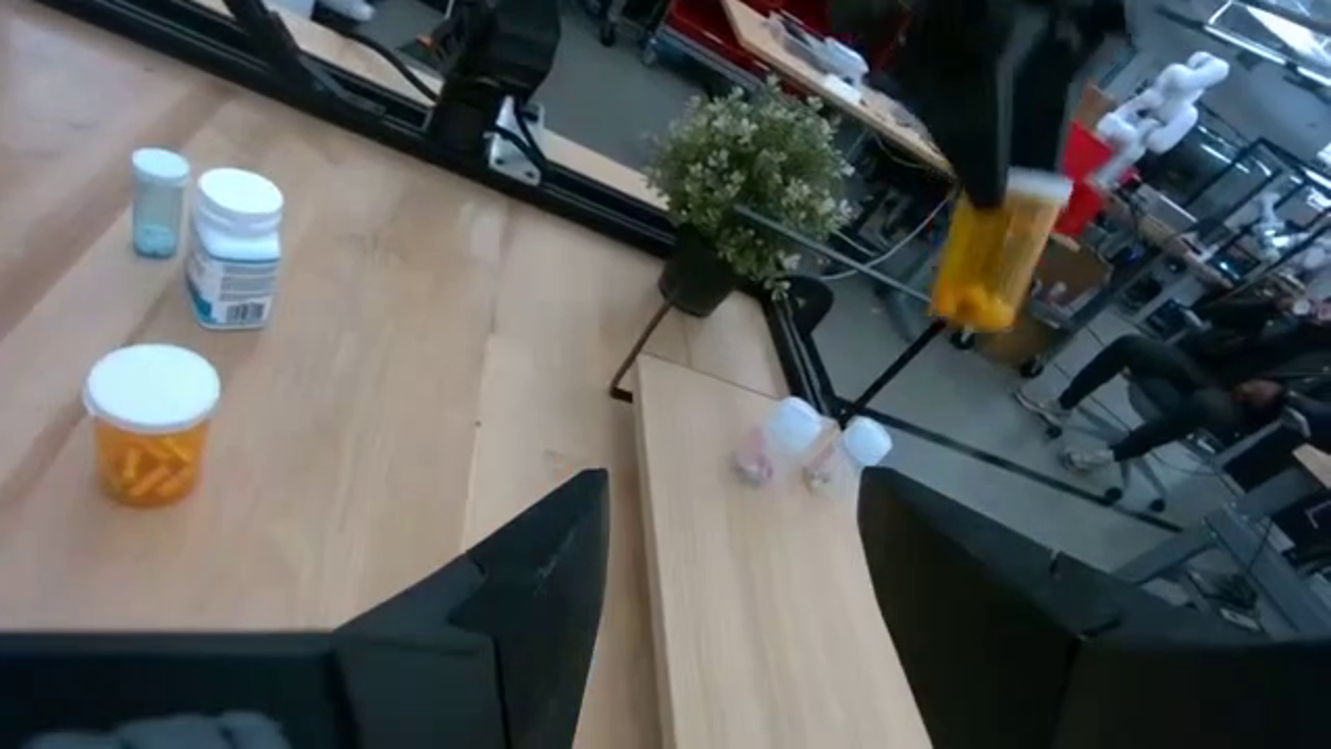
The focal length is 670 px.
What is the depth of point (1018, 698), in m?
0.065
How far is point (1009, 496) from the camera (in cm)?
264.1
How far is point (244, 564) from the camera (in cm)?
31.1
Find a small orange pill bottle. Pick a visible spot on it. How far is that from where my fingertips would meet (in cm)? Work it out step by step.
Where the fingertips would meet: at (733, 491), depth ≈ 10.9 cm
Small orange pill bottle: at (154, 383), depth ≈ 27.9 cm
Forward = object depth - fingertip depth = 27.9 - 10.9 = 17.0 cm
Right of the fingertips ≈ -22.6 cm
Down from the fingertips ≈ -1.5 cm
Distance = √(forward² + right² + down²) = √(17.0² + (-22.6)² + (-1.5)²) = 28.3 cm
